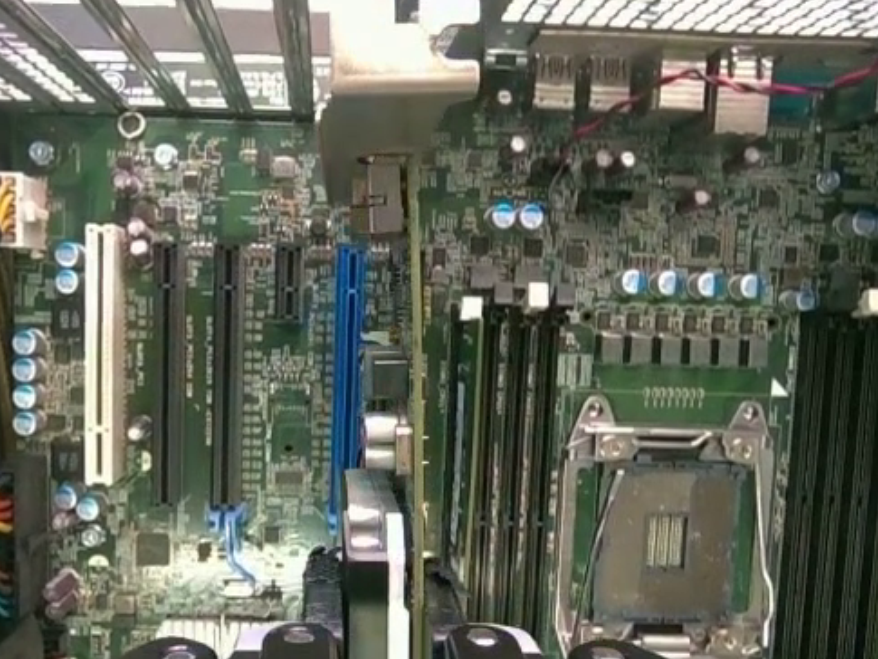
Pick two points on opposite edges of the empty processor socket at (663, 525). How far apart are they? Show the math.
Actual span ≈ 7.7 cm
Opposite edges: (663, 422), (663, 632)
Apparent span = 632 − 422 = 210 px
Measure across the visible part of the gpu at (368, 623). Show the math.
Actual span ≈ 1.2 cm
Opposite edges: (345, 624), (410, 623)
Apparent span = √((410 − 345)² + (624 − 623)²) = 65 px
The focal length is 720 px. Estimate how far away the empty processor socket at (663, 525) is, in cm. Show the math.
Distance = focal length × actual span ÷ apparent span = 720 × 7.7 ÷ 210 = 26.4 cm
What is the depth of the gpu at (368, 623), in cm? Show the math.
Distance = focal length × actual span ÷ apparent span = 720 × 1.2 ÷ 65 = 13.3 cm
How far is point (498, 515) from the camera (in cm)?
25.1
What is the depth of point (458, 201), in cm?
24.4
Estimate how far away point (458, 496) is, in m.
0.250
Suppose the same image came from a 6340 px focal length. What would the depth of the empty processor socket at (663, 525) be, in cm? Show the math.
Distance = focal length × actual span ÷ apparent span = 6340 × 7.7 ÷ 210 = 232.5 cm
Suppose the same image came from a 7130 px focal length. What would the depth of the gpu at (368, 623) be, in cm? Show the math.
Distance = focal length × actual span ÷ apparent span = 7130 × 1.2 ÷ 65 = 131.6 cm
